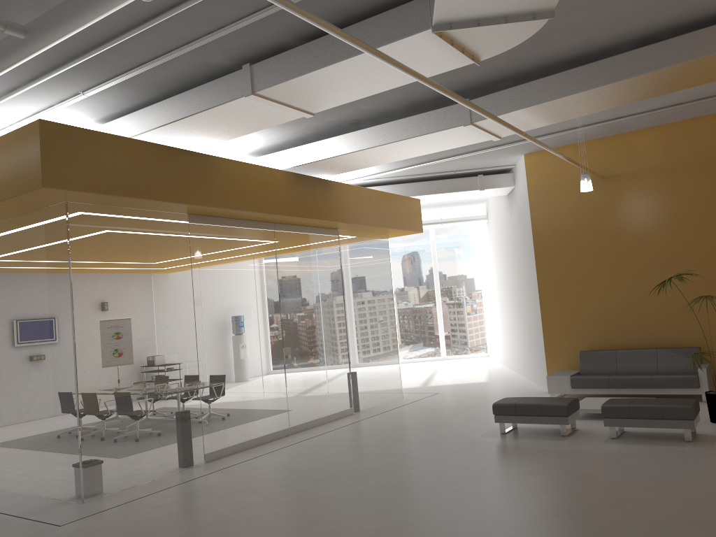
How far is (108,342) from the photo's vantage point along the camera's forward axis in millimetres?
7111

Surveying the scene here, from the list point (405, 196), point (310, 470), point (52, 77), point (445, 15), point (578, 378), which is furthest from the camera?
point (405, 196)

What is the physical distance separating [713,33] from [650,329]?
5.68m

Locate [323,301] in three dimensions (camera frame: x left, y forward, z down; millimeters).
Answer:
(589, 10555, 553)

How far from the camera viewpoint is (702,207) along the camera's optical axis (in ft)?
33.4

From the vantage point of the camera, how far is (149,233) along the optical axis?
25.4 ft

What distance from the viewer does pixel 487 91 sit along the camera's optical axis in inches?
319

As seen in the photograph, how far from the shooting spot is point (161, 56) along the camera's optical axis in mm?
6174

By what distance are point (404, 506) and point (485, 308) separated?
14.3 meters

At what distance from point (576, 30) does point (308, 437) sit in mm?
6434

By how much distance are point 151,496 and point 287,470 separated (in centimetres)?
153

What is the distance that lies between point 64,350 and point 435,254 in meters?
14.3

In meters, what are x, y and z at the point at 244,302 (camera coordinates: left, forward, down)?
(1.65, 8.99, 0.49)

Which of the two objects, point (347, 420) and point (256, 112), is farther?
point (347, 420)

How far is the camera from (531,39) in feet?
21.5

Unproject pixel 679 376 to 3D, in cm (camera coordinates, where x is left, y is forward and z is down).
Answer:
(-487, 939, 164)

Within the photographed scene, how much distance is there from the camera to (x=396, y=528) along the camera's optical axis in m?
5.09

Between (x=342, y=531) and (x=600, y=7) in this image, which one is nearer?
(x=342, y=531)

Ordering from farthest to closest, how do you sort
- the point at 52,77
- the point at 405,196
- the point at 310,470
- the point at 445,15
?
1. the point at 405,196
2. the point at 310,470
3. the point at 52,77
4. the point at 445,15

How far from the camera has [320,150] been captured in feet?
29.8

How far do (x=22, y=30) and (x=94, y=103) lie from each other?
2855mm

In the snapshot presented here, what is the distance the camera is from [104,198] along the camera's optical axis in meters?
6.88
